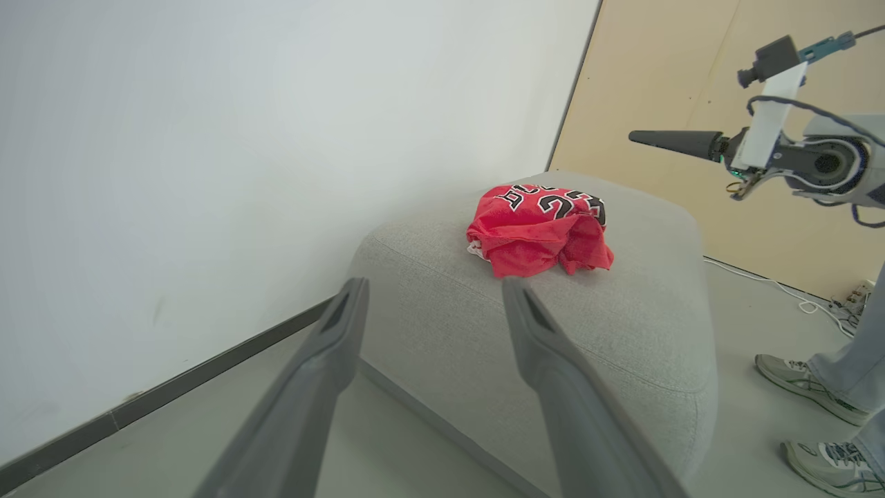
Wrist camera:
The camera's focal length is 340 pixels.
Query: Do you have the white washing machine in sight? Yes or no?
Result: no
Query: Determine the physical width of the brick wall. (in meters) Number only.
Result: not in frame
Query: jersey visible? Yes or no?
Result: yes
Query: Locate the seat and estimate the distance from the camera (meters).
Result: column 621, row 326, 0.406 meters
